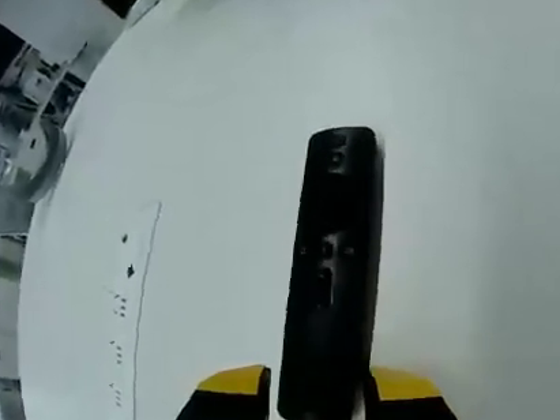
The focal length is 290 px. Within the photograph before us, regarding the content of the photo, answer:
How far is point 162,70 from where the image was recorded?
0.338 m

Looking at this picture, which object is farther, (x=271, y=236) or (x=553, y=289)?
(x=271, y=236)

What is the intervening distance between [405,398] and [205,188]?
0.185 m

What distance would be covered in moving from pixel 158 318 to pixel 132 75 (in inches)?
15.75

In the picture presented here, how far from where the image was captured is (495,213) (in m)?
0.113

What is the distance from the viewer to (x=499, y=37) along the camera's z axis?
5.37 inches

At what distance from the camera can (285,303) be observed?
152 millimetres

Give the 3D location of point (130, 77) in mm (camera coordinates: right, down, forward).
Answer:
(-262, -225, 405)

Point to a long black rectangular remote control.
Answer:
[330,277]

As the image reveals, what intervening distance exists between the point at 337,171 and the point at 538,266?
0.381 ft

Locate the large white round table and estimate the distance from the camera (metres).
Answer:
(522, 214), 0.106 metres

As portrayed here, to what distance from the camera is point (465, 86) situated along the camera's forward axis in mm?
140

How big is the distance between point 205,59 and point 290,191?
0.713 feet

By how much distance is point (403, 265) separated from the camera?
0.129m

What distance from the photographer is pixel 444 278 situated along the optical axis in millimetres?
117

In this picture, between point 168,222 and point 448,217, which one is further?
point 168,222

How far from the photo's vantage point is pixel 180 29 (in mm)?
378

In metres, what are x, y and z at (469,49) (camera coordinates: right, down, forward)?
(0.126, -0.115, 0.145)

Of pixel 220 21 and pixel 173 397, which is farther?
pixel 220 21
